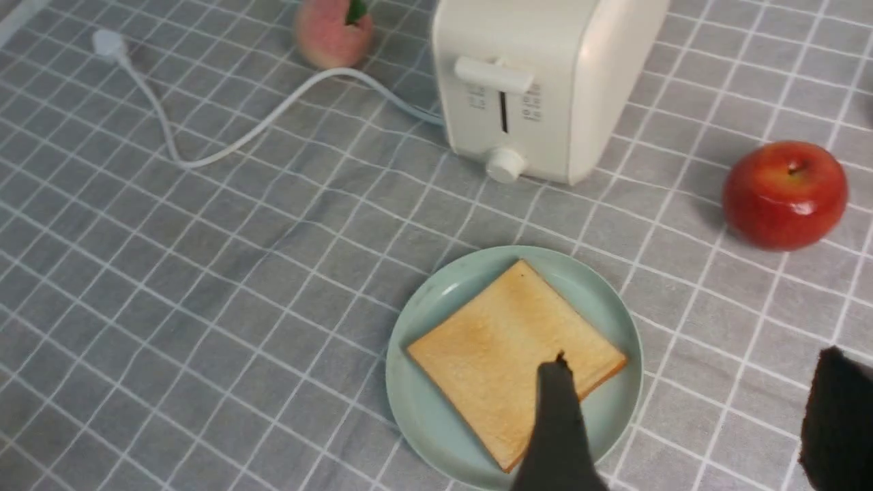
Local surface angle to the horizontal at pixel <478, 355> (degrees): 7
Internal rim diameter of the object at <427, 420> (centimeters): 17.4
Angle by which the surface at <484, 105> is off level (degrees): 88
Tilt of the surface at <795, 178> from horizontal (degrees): 7
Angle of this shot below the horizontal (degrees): 58
